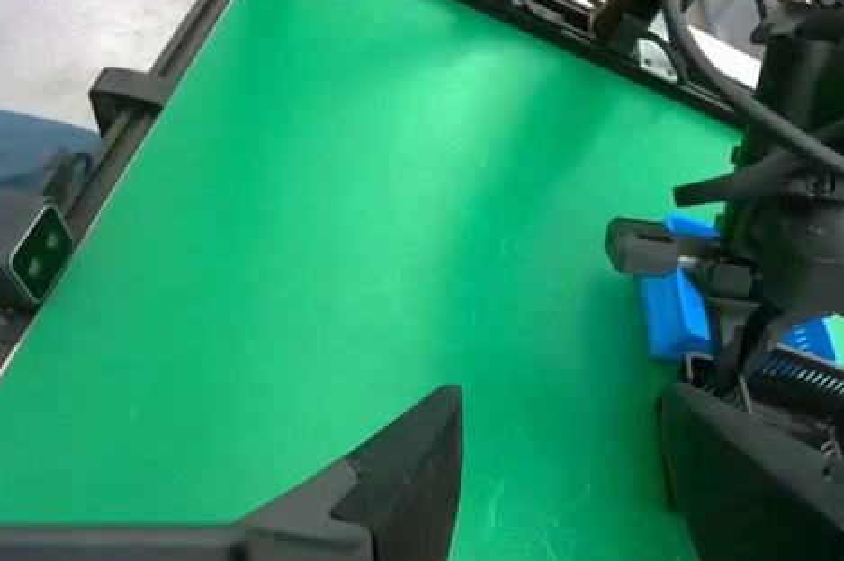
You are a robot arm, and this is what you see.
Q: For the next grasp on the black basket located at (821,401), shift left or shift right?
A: right
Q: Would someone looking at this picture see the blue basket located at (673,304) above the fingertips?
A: yes
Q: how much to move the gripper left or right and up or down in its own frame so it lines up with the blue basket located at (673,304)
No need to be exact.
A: right by 11 cm and down by 9 cm
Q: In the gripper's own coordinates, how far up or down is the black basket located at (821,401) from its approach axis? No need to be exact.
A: down by 17 cm
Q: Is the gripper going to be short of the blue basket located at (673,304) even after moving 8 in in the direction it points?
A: yes
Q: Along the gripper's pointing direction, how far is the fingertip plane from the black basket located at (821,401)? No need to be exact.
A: 30 cm
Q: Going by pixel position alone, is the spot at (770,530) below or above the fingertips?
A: below
